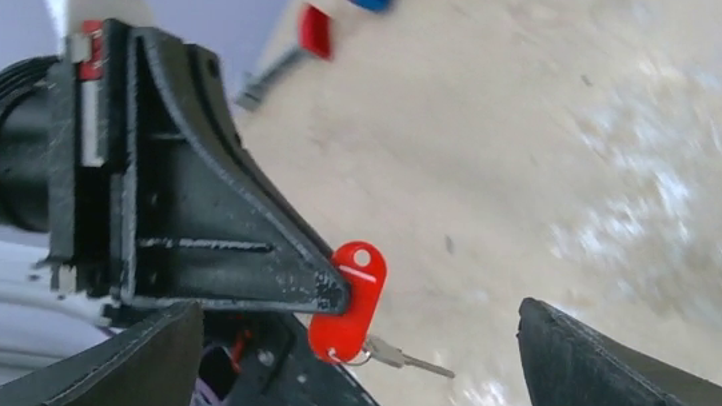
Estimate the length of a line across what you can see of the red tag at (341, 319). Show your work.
True size ≈ 4.8 cm
Opposite edges: (328, 361), (367, 244)
Apparent size = sqrt((367 - 328)^2 + (361 - 244)^2) = 123 px
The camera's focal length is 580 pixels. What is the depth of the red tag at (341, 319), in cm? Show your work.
Distance from the camera = focal length * true size / apparent size = 580 * 4.8 / 123 = 22.6 cm
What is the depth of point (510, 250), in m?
0.42
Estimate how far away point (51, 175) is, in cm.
20.0
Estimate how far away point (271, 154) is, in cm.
69.3
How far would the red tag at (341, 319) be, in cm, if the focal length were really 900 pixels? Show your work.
Distance from the camera = focal length * true size / apparent size = 900 * 4.8 / 123 = 35.1 cm
